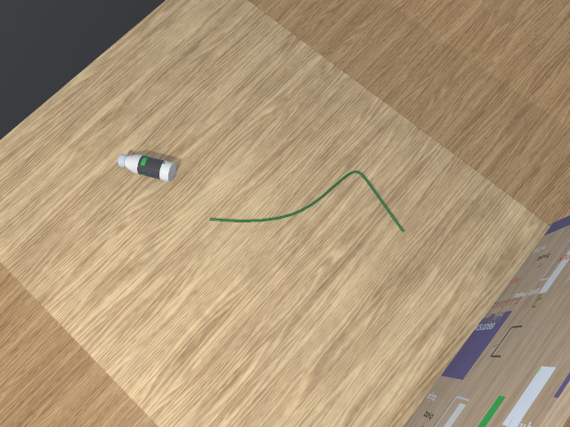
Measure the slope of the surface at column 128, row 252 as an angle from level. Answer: 0°.
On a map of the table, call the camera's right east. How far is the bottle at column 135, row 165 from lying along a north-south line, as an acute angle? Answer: 77°.
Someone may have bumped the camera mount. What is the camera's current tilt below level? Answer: 73°.
